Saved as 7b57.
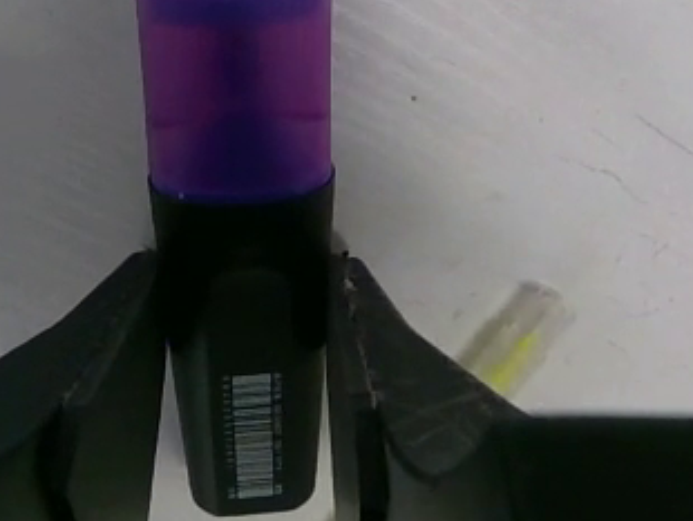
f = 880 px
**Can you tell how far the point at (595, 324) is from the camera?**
Depth: 16.9 centimetres.

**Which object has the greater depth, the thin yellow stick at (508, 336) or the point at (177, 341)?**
I think the thin yellow stick at (508, 336).

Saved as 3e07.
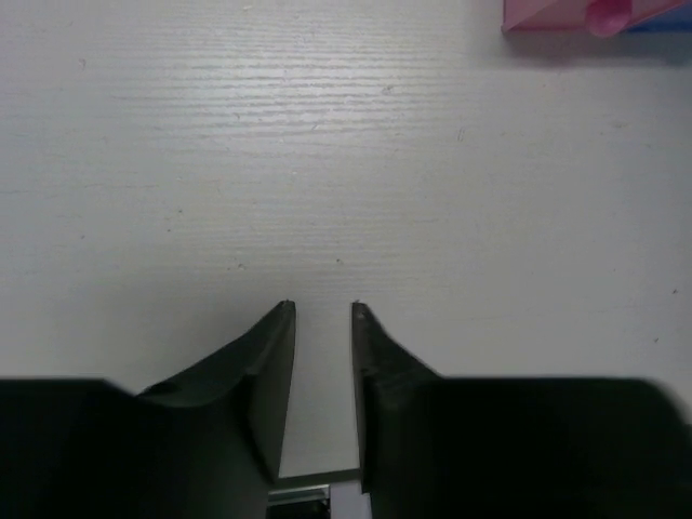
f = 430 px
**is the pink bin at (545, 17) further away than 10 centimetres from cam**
yes

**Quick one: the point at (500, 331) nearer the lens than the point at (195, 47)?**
no

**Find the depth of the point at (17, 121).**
It's about 20.2 centimetres away.

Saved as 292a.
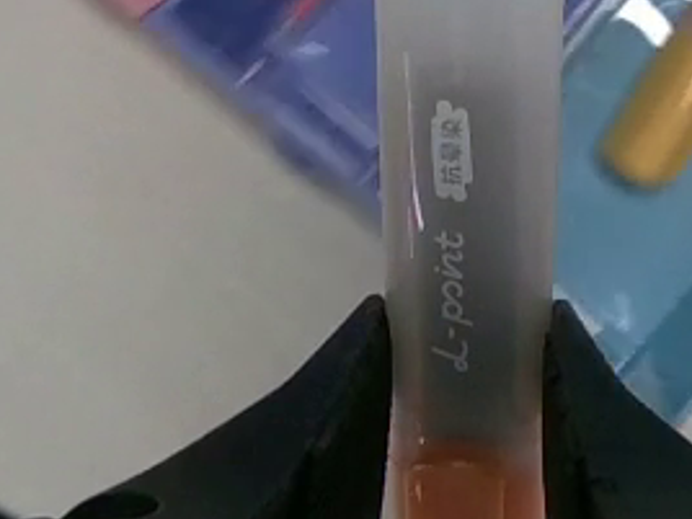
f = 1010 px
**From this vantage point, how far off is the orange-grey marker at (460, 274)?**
Maybe 13.2 centimetres.

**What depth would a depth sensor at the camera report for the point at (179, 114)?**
The camera is 30.6 centimetres from the point at (179, 114).

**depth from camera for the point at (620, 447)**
Estimated at 9.0 centimetres.

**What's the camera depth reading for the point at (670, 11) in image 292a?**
Approximately 27.0 centimetres.

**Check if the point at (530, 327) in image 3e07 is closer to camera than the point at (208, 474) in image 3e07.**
no

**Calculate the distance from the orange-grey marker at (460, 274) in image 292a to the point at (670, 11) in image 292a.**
That's roughly 17.3 centimetres.

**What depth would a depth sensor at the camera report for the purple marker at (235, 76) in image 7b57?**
11.5 centimetres.

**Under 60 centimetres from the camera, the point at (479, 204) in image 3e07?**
yes

